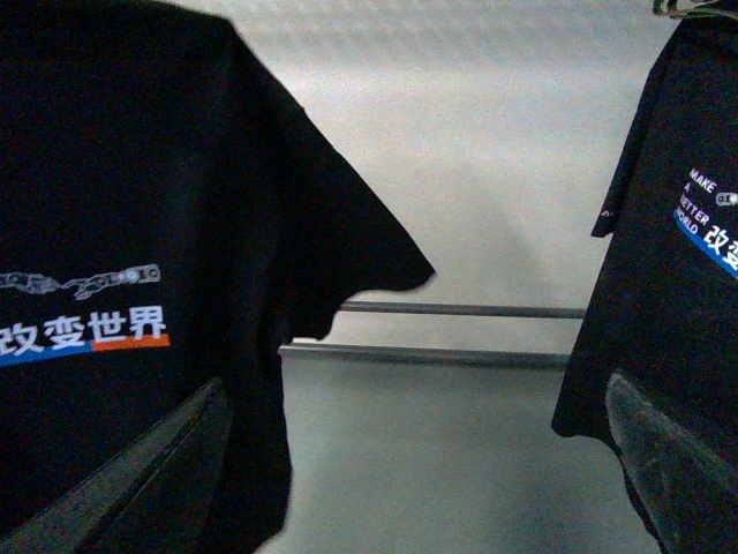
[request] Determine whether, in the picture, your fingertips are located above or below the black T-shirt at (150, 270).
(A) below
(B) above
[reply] A
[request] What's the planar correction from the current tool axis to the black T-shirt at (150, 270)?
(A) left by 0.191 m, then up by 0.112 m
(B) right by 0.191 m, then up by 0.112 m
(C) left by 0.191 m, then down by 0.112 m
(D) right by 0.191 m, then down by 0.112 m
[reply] C
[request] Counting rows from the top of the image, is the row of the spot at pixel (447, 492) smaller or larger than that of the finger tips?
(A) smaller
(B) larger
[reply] B
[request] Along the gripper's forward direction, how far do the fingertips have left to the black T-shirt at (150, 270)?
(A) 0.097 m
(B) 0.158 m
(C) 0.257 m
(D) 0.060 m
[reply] C
